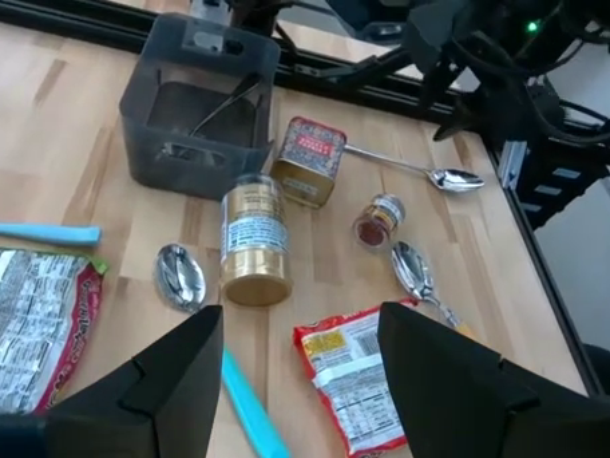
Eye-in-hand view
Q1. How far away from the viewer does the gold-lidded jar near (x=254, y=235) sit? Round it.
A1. ~35 centimetres

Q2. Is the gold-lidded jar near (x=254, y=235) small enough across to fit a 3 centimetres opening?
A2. Nope

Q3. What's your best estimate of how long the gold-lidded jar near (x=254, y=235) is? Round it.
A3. ~12 centimetres

